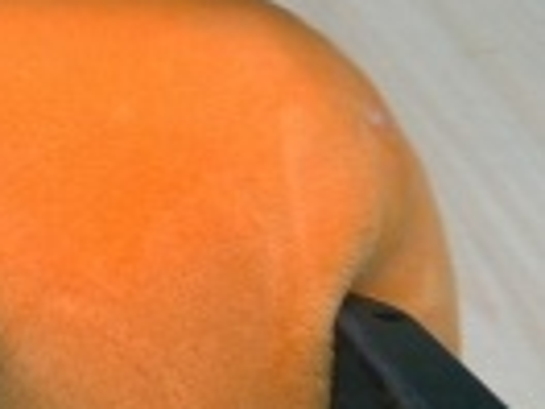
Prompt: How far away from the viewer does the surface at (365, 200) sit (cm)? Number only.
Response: 10.3

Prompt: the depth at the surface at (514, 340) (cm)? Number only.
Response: 25.6

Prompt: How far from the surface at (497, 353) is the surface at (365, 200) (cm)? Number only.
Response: 16.0

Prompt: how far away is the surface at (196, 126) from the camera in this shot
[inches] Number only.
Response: 3.8

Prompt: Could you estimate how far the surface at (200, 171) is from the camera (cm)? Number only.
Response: 9.5

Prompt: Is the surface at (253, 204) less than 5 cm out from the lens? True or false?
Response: false

